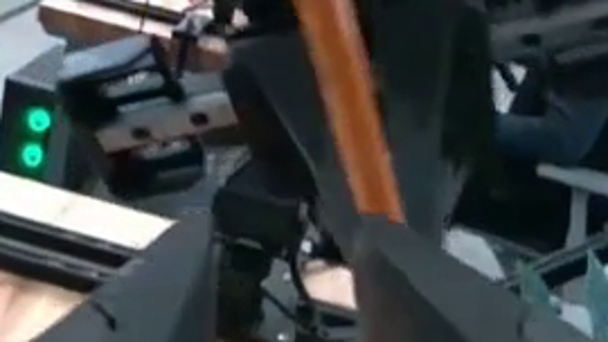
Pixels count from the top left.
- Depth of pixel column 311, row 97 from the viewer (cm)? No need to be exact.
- About 19 cm.
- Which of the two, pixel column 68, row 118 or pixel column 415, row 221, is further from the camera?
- Pixel column 68, row 118.
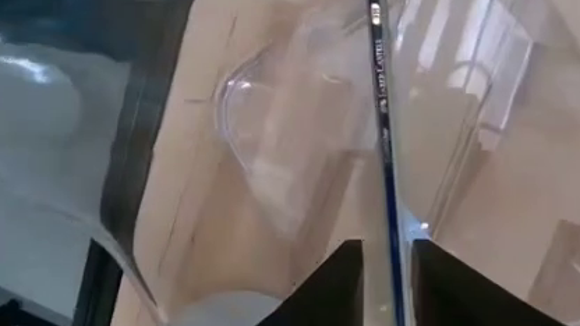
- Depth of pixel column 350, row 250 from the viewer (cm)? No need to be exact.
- About 10 cm.
